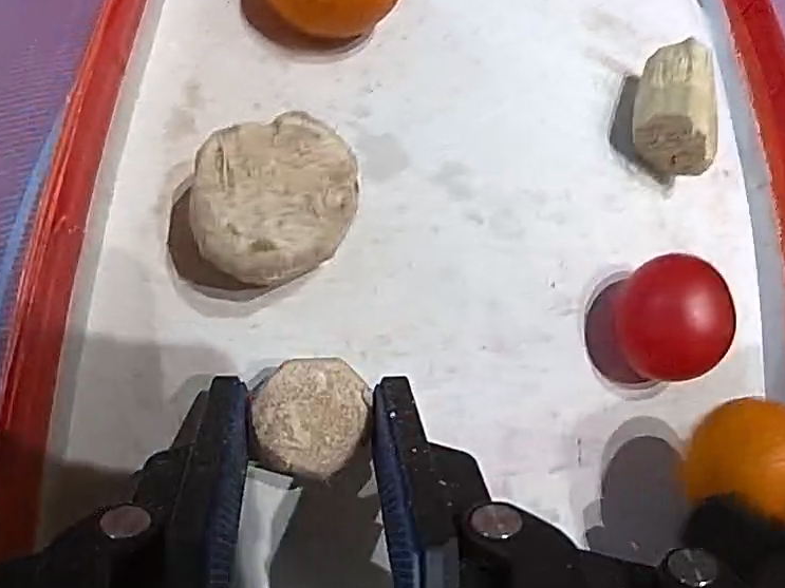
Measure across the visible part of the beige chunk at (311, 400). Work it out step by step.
Real size ≈ 2.2 cm
Endpoints: (311, 359), (311, 476)
Apparent size = 476 - 359 = 117 px
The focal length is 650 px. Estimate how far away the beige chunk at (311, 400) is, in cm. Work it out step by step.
Distance from the camera = focal length * real size / apparent size = 650 * 2.2 / 117 = 12.2 cm
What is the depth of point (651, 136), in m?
0.17
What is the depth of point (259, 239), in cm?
11.7
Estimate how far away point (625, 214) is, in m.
0.17
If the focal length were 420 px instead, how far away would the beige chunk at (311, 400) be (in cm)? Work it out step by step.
Distance from the camera = focal length * real size / apparent size = 420 * 2.2 / 117 = 7.9 cm
